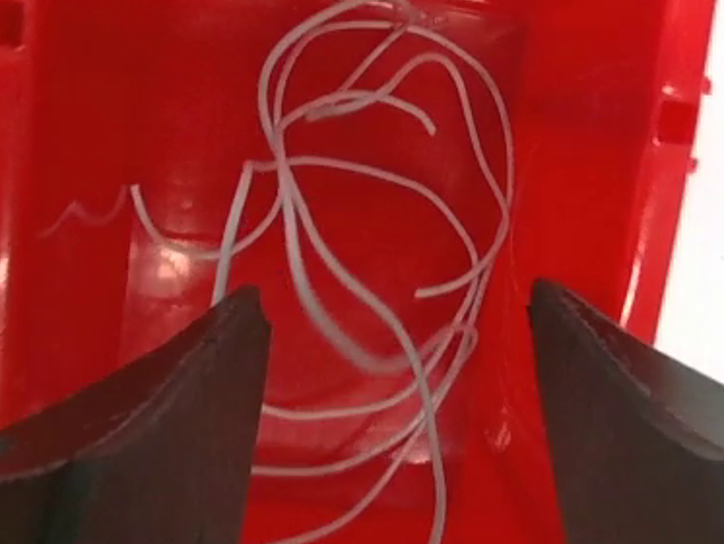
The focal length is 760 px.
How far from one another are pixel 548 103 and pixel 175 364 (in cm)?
10.8

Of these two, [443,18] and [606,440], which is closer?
[606,440]

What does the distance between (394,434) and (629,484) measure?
0.404ft

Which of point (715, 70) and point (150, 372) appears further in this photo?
point (715, 70)

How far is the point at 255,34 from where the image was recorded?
0.185 meters

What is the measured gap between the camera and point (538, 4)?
0.163 meters

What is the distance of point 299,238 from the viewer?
19.6 cm

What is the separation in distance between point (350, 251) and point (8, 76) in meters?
0.099

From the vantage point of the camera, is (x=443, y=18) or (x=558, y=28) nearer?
(x=558, y=28)

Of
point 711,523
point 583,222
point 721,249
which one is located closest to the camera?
point 711,523

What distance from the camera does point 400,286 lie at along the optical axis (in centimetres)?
20.0

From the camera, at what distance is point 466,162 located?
19.3 centimetres

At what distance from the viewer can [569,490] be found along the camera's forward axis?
11.9 centimetres

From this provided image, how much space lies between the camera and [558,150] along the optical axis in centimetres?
16.5

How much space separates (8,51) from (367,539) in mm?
147

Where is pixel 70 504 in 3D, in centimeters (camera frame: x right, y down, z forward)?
(-2.4, 1.9, 6.6)

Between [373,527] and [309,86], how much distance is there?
11.7cm

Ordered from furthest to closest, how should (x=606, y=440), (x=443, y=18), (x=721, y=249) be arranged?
(x=721, y=249) > (x=443, y=18) > (x=606, y=440)

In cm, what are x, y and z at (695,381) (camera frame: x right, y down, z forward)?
(4.1, 1.3, 9.2)

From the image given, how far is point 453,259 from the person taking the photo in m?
0.199

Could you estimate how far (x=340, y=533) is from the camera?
205 mm

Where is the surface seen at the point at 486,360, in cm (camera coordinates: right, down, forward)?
(3.3, 2.3, 20.0)

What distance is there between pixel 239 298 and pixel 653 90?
8.1 centimetres
